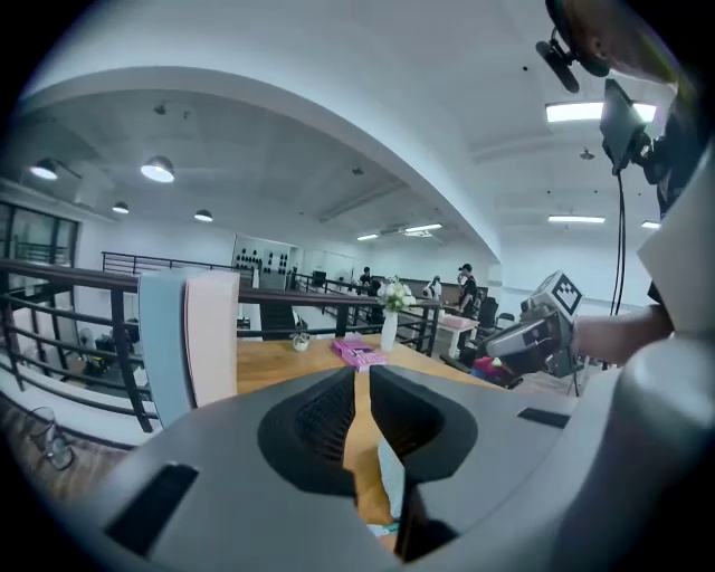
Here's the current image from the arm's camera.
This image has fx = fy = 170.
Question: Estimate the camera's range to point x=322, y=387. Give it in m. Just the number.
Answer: 0.078

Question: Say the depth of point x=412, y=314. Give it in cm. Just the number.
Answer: 209.4

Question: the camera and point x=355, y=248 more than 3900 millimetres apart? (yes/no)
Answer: Yes.

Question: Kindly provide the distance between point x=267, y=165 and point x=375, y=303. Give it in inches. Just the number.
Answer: 155.3

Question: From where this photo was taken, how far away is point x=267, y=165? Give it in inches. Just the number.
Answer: 119.3

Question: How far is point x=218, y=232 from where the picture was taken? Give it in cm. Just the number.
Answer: 423.3

